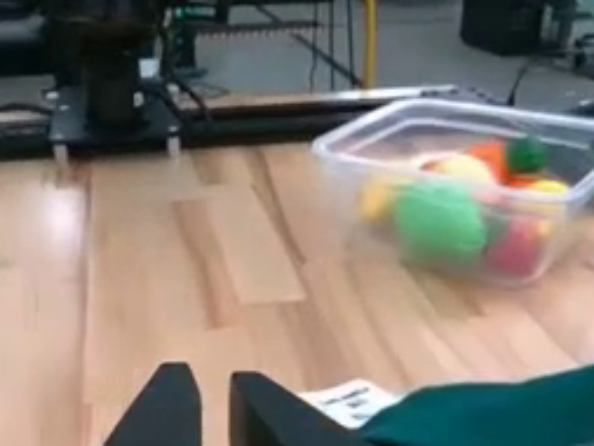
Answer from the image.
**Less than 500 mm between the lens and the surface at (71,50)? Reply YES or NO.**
NO

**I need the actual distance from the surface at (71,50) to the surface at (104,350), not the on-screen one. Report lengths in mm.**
385 mm

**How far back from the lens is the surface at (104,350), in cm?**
41.1 cm

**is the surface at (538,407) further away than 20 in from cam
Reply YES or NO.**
NO

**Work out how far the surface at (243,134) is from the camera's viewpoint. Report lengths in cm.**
75.9 cm

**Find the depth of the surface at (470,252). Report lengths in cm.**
49.9 cm

